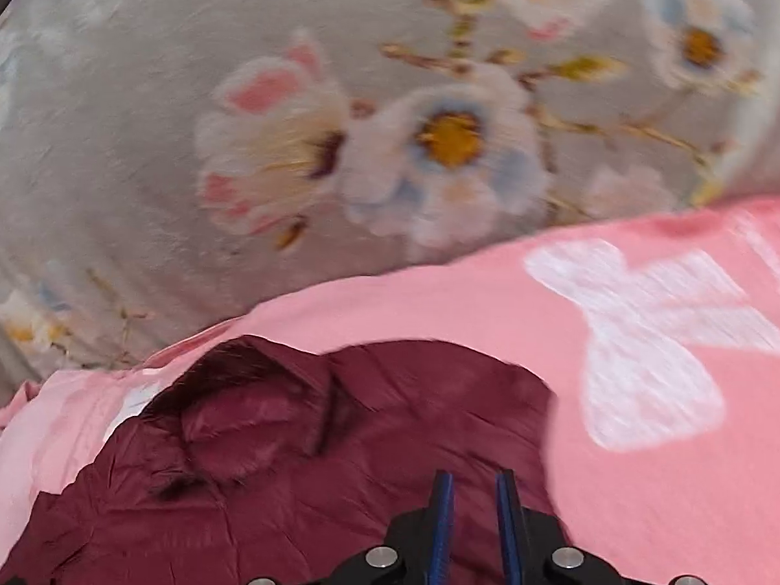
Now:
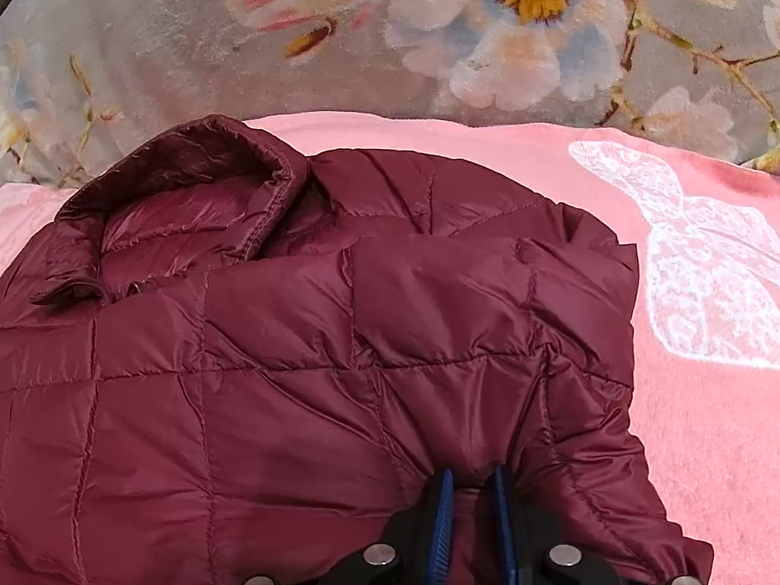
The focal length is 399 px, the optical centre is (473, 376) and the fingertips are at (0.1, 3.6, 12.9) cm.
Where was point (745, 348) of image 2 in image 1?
[673, 423]
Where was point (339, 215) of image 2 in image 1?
[363, 412]
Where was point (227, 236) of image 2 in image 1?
[293, 438]
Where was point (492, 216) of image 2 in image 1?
[461, 391]
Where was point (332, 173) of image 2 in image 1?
[348, 376]
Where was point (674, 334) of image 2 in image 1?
[607, 433]
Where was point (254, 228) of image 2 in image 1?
[311, 436]
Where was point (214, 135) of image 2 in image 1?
[252, 351]
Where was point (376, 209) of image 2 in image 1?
[385, 403]
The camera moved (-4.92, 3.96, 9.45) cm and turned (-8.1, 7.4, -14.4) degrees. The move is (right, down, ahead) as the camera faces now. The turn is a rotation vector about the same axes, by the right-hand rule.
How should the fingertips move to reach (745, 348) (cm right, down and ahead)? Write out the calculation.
Same point in image 1: (673, 423)
Lens distortion: too large to triangulate
Estimated depth ≈ 17.6 cm
Right of the camera ≈ 14.5 cm
Down from the camera ≈ -1.5 cm
Offset = (right, down, depth) - fingertips = (14.5, -1.5, 17.6) - (0.1, 3.6, 12.9) = (14.4, -5.1, 4.7) cm
Would closing now pinch that exact spot? no
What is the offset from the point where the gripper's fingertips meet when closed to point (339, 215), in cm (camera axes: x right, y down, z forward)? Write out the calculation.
Same point in image 1: (363, 412)
Lens distortion: too large to triangulate
Estimated depth ≈ 17.3 cm
Right of the camera ≈ -6.4 cm
Down from the camera ≈ -7.7 cm
Offset = (right, down, depth) - fingertips = (-6.4, -7.7, 17.3) - (0.1, 3.6, 12.9) = (-6.5, -11.3, 4.4) cm
Would closing now pinch that exact spot? no
